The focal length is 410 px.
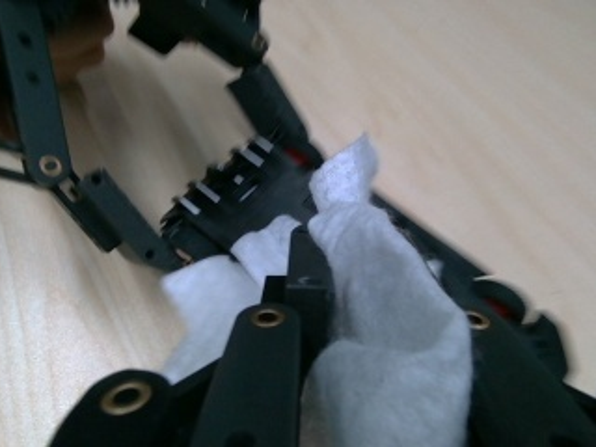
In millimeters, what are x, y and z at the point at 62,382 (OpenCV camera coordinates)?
(-77, 52, 132)

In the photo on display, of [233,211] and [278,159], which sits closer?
[233,211]

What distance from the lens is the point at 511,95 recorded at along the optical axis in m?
0.258

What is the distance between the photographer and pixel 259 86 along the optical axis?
0.155 metres

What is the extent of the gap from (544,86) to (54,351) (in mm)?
315

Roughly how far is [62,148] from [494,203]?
0.189m

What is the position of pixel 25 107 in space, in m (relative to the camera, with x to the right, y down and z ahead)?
(-0.073, -0.031, 0.108)

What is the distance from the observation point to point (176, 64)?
0.744 ft

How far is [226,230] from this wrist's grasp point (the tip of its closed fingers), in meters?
0.034

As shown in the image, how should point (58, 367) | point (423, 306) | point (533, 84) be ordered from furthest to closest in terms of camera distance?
point (533, 84) > point (58, 367) > point (423, 306)

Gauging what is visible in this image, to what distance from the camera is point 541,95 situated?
10.37 inches

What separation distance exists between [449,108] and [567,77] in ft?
0.369

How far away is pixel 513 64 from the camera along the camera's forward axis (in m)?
0.279

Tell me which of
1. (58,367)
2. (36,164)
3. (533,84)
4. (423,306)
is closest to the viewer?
(423,306)

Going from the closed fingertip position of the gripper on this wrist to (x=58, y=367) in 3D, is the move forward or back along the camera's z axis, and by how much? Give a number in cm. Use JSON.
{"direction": "forward", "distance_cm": 2.2}

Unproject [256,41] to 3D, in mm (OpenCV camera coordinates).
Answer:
(-15, -67, 149)

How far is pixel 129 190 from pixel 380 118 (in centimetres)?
13.8

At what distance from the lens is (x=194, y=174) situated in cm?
18.7

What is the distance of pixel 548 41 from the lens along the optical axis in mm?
306

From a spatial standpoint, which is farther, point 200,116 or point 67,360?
point 200,116

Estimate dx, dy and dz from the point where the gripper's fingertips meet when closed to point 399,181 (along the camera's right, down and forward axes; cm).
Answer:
(4.0, -2.8, 9.0)

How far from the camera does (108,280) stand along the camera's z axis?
0.503 feet

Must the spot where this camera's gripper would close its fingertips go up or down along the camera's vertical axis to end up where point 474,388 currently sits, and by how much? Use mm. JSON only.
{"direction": "down", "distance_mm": 17}

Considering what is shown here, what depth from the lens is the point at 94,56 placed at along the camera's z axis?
0.181 metres

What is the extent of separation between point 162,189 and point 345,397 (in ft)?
0.463
